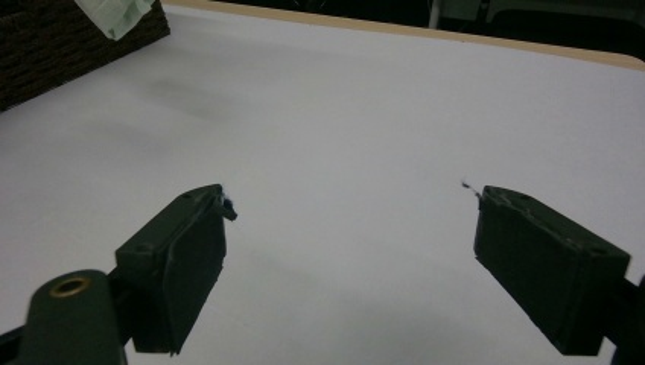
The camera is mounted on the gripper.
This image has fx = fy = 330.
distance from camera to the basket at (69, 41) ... 0.346m
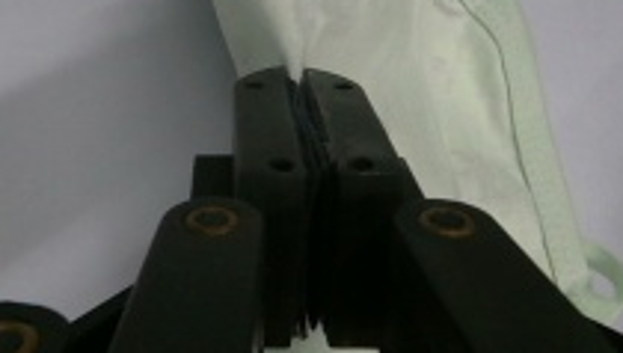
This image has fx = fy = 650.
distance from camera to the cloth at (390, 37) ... 0.151m
